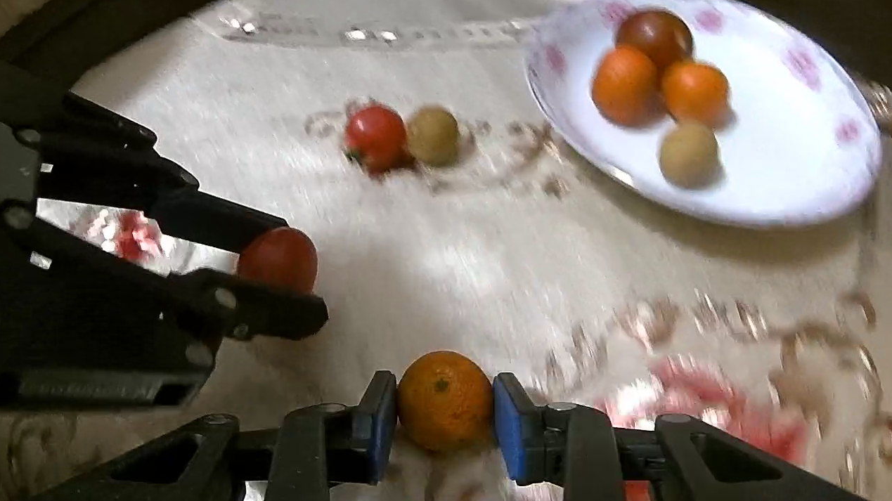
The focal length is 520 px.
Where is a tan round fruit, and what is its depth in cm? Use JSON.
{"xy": [687, 154], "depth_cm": 19.4}
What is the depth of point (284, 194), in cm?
23.6
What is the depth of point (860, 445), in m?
0.139
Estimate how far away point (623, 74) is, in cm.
21.2
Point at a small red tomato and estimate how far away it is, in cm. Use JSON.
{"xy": [280, 259], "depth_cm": 16.9}
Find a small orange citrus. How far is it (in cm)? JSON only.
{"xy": [445, 399], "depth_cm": 13.1}
